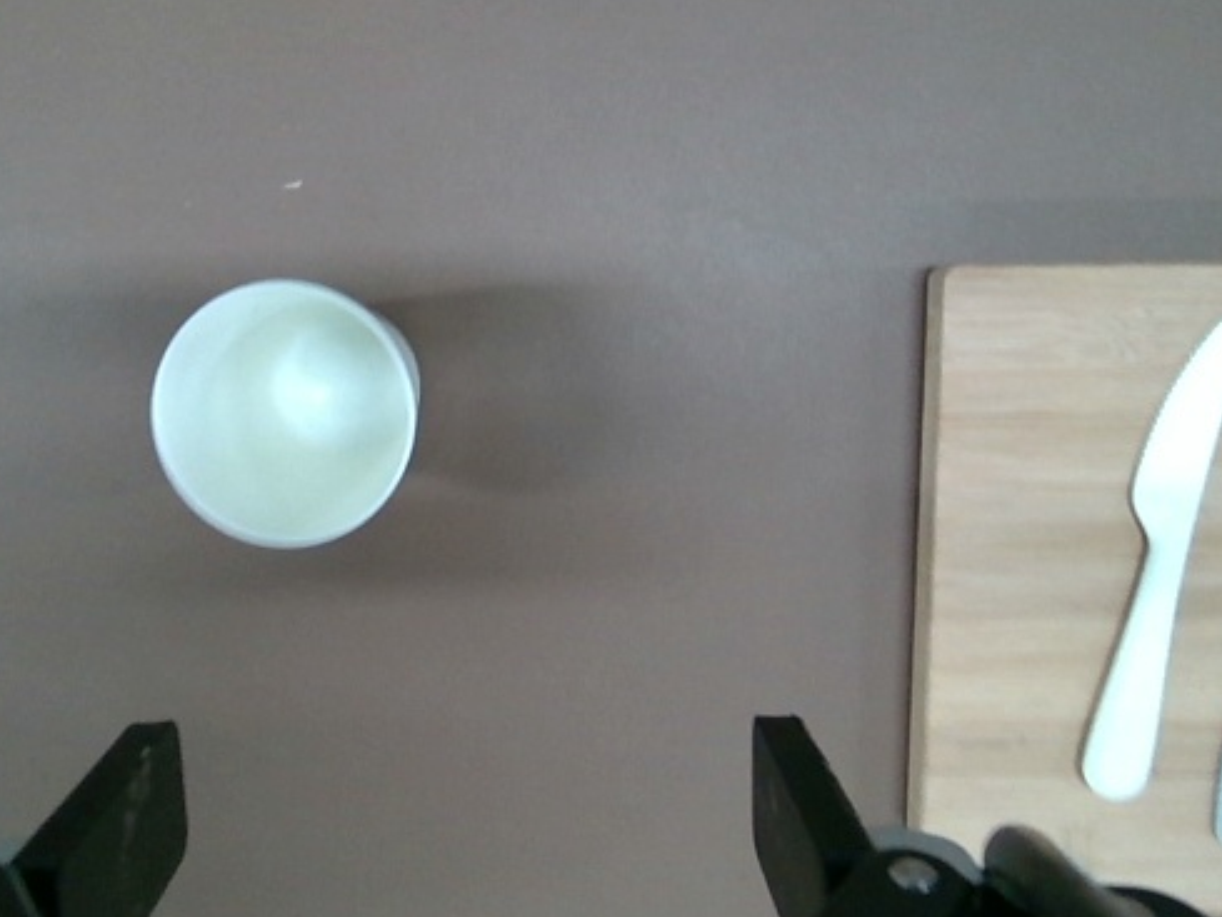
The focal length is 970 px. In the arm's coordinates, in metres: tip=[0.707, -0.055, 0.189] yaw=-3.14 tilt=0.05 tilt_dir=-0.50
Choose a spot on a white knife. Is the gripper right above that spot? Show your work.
White knife: at (1163, 555)
Spot straight below the gripper: (521, 495)
Offset right in the image ≈ 0.225 m
Offset up in the image ≈ -0.018 m
Image right, in the arm's axes = (cos(yaw), sin(yaw)) = (cos(-3.14), sin(-3.14)) = (-1.000, -0.002)
Image up, in the arm's axes = (-sin(yaw), cos(yaw)) = (0.002, -1.000)
Move = offset right × image right + offset up × image up = 0.225 × (-1.000, -0.002) + (-0.018) × (0.002, -1.000) = (-0.225, 0.018) m
New position = tip + move = (0.707, -0.055) + (-0.225, 0.018) = (0.482, -0.037) m
Distance to move = √((-0.225)² + 0.018²) = 0.226 m
Lined up (within 0.02 m)? 0.226 ≥ 0.02, so no
